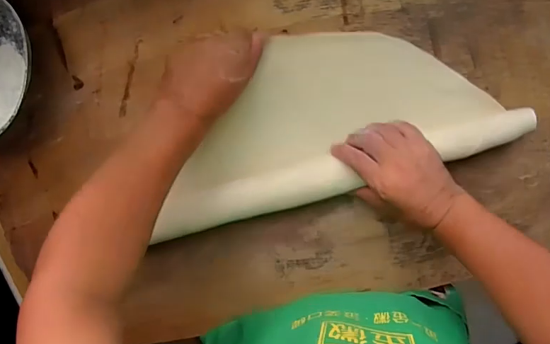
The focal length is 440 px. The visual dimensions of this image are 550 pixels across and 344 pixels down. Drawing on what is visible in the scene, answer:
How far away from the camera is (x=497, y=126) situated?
47.5cm

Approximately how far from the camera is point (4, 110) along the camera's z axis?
0.477 m

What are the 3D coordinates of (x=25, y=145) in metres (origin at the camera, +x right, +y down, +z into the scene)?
(-0.349, -0.047, 0.542)

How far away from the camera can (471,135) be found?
48.4 centimetres

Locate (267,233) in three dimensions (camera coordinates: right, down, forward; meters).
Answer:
(-0.010, 0.079, 0.558)

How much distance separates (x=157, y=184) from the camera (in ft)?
1.256

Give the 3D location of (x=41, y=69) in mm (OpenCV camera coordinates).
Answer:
(-309, -143, 511)

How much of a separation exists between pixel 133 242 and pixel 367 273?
347mm

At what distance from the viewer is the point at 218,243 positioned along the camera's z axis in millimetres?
559

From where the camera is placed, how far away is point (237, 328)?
1.757 ft

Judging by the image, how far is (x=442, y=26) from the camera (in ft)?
1.575

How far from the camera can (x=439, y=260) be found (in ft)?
1.867

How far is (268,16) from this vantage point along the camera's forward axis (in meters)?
0.489

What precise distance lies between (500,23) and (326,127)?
260mm
